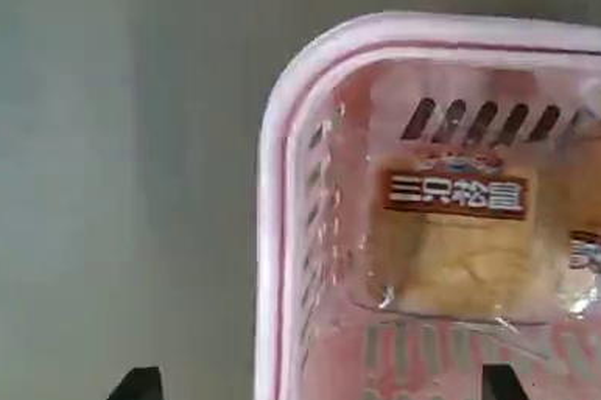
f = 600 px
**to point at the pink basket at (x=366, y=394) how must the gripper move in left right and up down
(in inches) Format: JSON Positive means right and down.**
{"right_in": 0.4, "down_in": 3.1}

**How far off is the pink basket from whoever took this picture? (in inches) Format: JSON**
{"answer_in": 11.9}

